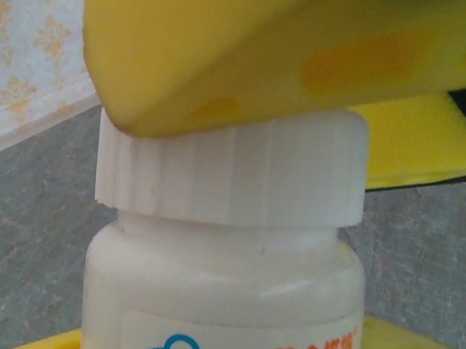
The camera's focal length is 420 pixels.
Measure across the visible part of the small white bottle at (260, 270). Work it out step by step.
Real size: about 4.0 cm
Endpoints: (87, 267), (363, 273)
Size in pixels = sqrt((363 - 87)^2 + (273 - 267)^2) = 276 px
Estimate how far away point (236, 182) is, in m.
0.05
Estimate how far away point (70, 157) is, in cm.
51.6
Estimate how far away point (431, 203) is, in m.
0.51
